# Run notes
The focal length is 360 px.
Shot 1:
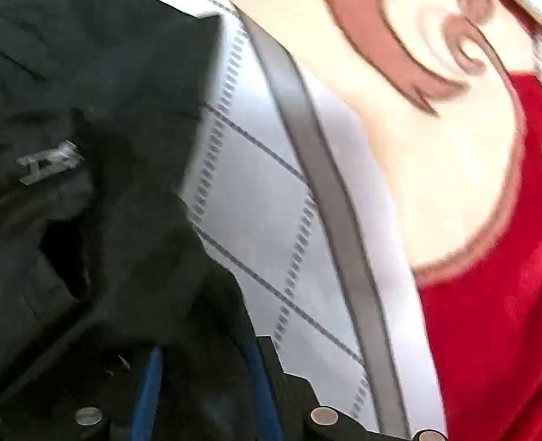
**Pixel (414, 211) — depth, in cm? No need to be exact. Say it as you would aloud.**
twenty-two centimetres

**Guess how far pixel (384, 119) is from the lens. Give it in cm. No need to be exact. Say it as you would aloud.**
twenty-two centimetres

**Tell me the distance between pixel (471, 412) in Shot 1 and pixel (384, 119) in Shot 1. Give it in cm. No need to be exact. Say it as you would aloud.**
twenty-two centimetres

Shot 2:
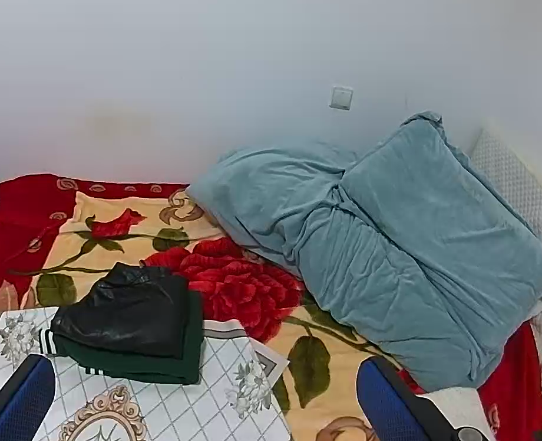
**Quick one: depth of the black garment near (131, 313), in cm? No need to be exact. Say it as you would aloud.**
seventy-four centimetres

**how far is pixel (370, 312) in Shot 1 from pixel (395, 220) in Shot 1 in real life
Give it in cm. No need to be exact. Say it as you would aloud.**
six centimetres

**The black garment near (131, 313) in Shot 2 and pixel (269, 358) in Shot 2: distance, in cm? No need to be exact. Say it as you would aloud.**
thirty-four centimetres

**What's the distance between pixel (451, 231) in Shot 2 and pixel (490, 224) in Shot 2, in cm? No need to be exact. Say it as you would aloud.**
fourteen centimetres

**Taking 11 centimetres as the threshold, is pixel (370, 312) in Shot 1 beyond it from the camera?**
yes

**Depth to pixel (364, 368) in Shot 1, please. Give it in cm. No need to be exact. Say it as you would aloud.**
twenty-one centimetres

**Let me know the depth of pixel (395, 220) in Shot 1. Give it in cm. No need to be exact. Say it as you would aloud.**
twenty-two centimetres

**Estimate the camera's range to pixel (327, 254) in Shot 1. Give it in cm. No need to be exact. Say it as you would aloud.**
twenty-one centimetres

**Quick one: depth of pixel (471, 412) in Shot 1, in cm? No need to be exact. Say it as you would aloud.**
twenty-two centimetres

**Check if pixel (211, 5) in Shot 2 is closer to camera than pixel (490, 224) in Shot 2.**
no

